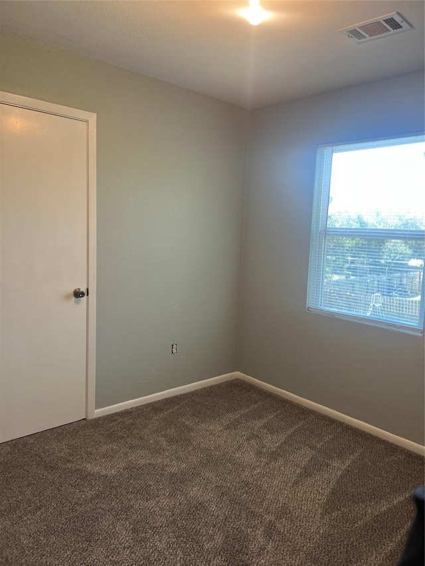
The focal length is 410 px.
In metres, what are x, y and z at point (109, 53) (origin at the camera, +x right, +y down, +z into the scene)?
(-0.67, -1.49, 2.66)

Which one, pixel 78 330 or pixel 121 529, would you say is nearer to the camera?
pixel 121 529

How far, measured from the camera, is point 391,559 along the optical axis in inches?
74.5

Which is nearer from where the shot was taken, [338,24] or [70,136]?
[338,24]

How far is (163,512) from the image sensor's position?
212cm

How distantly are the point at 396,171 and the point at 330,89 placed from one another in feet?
2.77

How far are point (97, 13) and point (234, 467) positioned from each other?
8.82 ft

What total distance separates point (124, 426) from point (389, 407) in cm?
192

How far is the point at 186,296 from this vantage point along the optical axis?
3584 mm

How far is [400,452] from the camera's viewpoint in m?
2.81

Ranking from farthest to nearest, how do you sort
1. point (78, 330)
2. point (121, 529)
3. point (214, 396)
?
1. point (214, 396)
2. point (78, 330)
3. point (121, 529)

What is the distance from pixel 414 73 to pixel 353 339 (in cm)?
188

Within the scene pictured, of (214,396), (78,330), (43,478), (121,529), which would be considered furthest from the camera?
(214,396)

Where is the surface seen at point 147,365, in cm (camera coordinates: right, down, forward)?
(-54, 68, 338)

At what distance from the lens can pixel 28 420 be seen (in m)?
2.79

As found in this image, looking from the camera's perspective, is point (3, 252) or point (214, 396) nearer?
point (3, 252)

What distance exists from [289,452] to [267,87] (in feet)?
8.72

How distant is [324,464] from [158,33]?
2.78 metres

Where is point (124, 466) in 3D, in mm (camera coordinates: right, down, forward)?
(-536, 1116, 2506)

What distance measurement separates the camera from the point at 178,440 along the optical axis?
2828mm

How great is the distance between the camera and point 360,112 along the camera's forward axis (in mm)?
3004

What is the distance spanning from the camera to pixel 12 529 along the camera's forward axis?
196 centimetres

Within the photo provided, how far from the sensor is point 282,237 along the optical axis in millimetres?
3588
